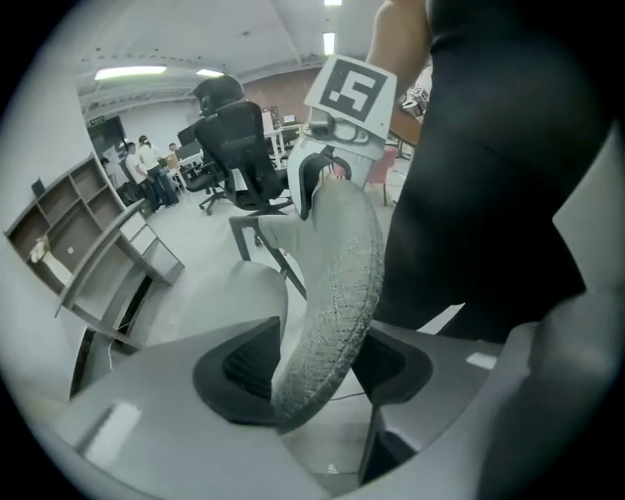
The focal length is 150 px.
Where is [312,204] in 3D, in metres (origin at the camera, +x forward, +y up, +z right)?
(0.212, 0.066, 0.002)

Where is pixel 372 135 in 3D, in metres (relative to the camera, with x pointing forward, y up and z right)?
(0.152, 0.145, 0.077)

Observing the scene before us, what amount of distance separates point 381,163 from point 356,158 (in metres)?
1.506

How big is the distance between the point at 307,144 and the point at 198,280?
4.663 ft

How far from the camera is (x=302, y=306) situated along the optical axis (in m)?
0.918

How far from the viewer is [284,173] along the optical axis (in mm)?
1133

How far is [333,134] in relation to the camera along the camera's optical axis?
157 millimetres

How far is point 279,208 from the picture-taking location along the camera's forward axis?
145.5cm

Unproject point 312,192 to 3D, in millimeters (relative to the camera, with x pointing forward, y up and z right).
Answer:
(215, 86, 2)

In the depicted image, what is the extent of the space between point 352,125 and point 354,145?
2.6 centimetres

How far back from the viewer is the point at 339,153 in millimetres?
177

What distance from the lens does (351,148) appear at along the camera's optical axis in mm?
167

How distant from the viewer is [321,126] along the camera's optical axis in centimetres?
14.4

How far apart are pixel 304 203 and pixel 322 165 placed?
0.067 m

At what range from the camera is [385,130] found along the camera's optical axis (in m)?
0.137

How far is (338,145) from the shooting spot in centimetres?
16.8
